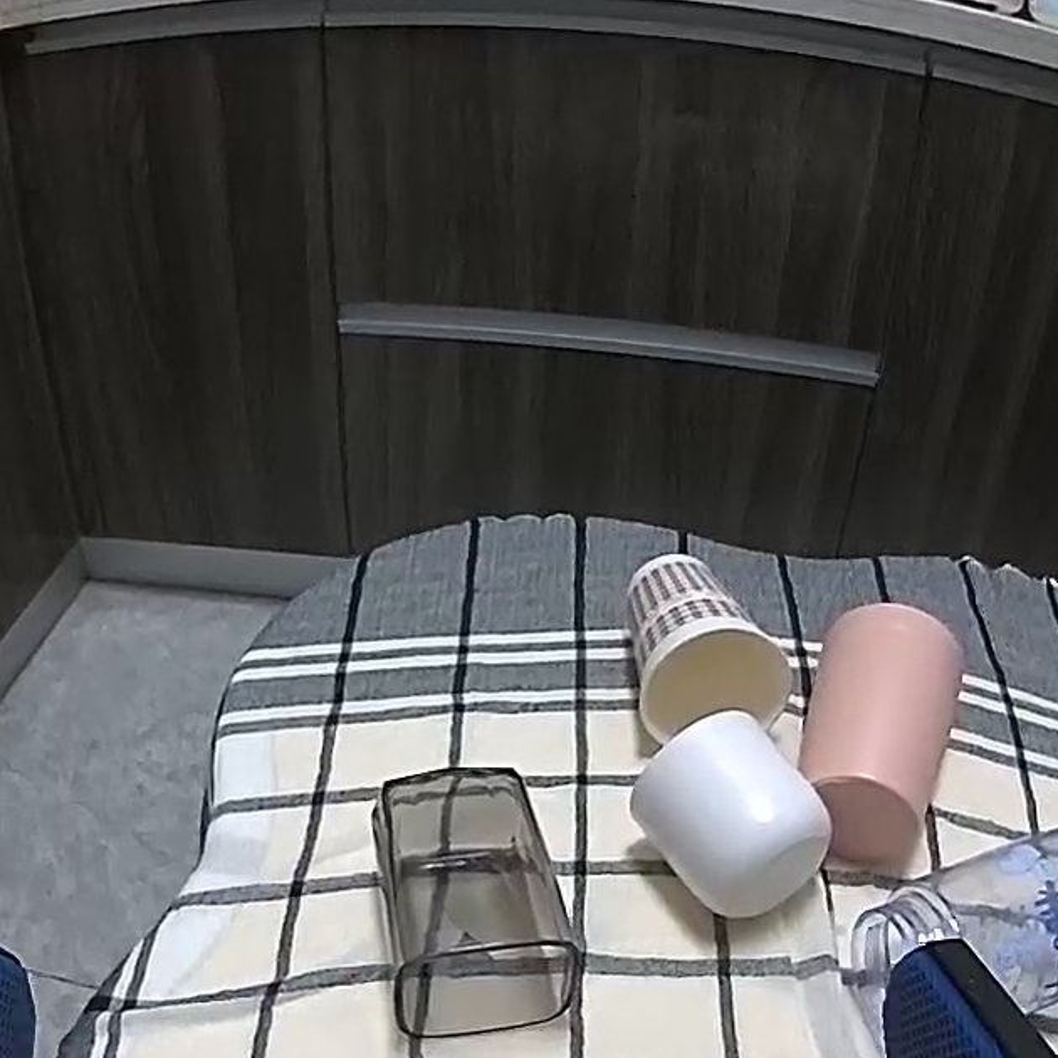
Once the image is turned upside down by a half-turn rotation, is the white cup seen at 726,808 on the left or right of the pink cup seen at 894,664?
Answer: right
In image pixels, stepping by dx = x of the pink cup seen at 894,664 minus x of the white cup seen at 726,808 moves you which way, right or left?
Answer: right
